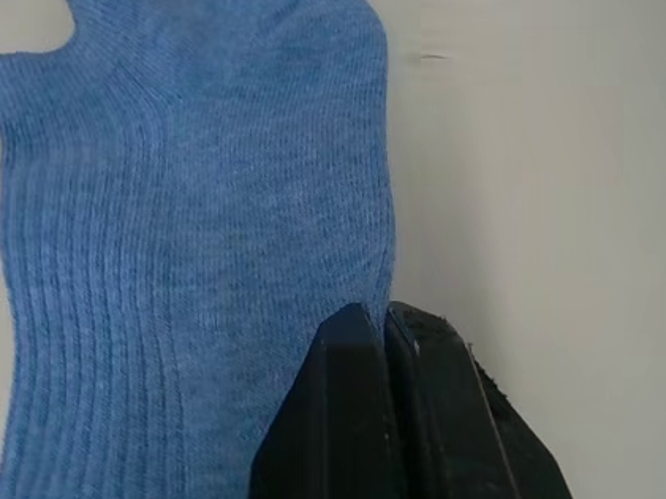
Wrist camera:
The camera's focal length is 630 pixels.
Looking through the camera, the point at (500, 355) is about 105 mm away.
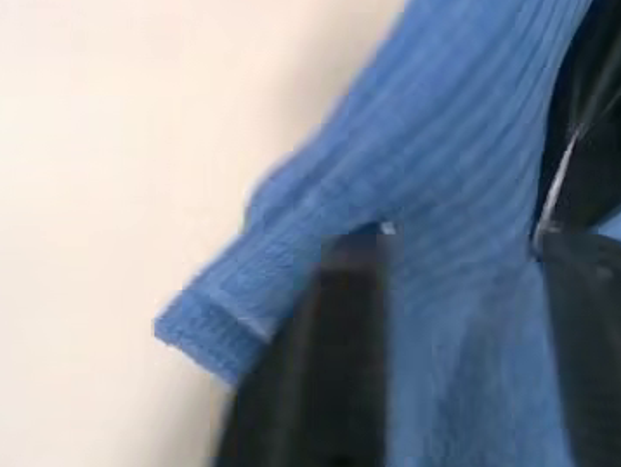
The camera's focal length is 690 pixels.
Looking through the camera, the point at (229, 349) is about 101 mm away.
